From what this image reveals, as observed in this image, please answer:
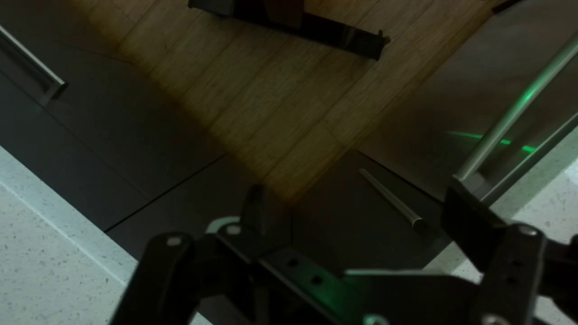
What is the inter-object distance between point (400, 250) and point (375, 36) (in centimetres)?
89.1

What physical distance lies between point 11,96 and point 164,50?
0.77 meters

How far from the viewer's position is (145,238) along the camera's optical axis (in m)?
0.41

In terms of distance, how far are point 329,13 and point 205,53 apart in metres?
0.44

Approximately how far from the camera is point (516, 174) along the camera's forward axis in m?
0.33

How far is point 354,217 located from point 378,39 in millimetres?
733

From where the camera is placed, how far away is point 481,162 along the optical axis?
38.0 centimetres

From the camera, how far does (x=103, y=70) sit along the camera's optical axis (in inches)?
31.98

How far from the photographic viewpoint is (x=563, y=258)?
0.362 feet

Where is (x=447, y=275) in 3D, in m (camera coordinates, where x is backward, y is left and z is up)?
(-0.097, -0.046, -0.033)

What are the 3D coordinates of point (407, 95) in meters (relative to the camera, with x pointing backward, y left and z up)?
(-1.155, -0.407, 0.239)

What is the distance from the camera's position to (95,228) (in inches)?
13.09

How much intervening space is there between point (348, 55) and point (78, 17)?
864 millimetres

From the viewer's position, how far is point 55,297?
30.6 centimetres

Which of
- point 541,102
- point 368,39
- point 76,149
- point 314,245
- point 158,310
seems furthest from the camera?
point 368,39

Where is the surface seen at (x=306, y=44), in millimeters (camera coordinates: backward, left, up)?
(-1138, -54, 408)

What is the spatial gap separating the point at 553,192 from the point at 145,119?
2.430ft

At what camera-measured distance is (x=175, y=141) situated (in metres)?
0.79

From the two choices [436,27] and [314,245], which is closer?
[314,245]

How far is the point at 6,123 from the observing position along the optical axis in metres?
0.39

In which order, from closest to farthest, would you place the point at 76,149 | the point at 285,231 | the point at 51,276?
the point at 51,276 → the point at 76,149 → the point at 285,231

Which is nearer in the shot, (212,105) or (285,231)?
(285,231)

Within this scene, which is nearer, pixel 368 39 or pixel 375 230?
pixel 375 230
